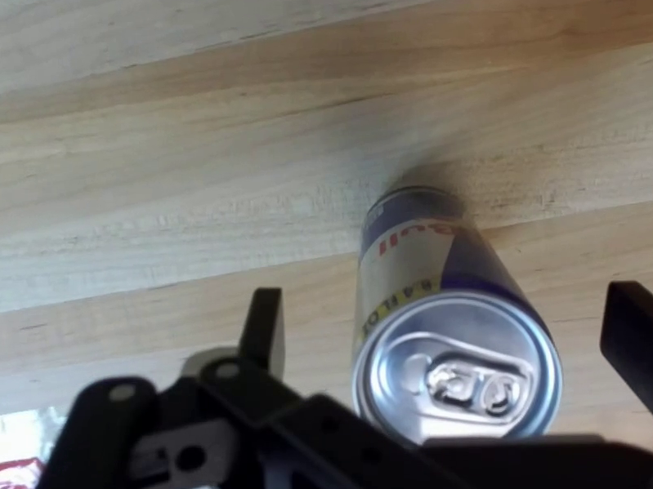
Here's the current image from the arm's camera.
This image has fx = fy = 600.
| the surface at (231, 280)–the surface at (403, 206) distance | 4 inches |
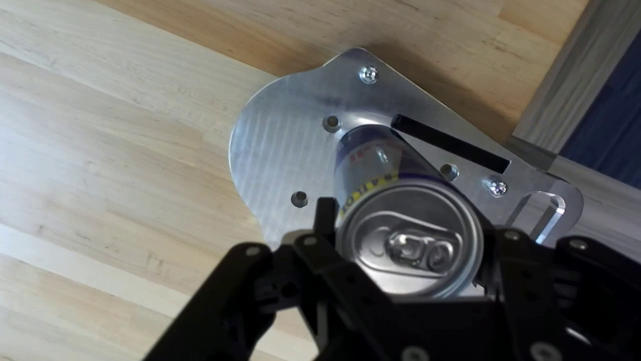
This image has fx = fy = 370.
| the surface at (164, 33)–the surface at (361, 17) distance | 6 inches |
